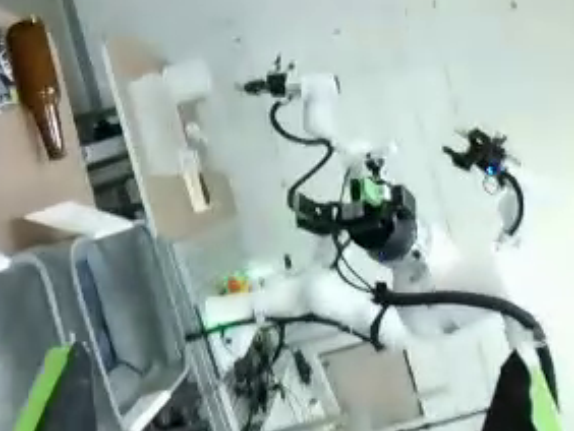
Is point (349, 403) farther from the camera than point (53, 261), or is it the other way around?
Point (349, 403)
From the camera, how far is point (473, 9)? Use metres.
3.48 m
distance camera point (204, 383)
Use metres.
2.03 m
